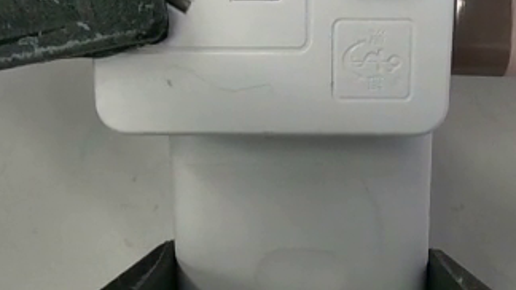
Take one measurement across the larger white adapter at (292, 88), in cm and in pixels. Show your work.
Real size ≈ 5.7 cm
Opposite edges: (96, 88), (448, 88)
Apparent size = 448 - 96 = 352 px
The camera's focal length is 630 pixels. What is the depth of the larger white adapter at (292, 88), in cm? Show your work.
Depth = focal length · real size / apparent size = 630 · 5.7 / 352 = 10.2 cm
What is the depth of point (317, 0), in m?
0.096
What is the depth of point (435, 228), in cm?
18.7
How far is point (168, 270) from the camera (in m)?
0.130
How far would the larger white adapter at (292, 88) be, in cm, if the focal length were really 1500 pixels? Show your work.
Depth = focal length · real size / apparent size = 1500 · 5.7 / 352 = 24.3 cm
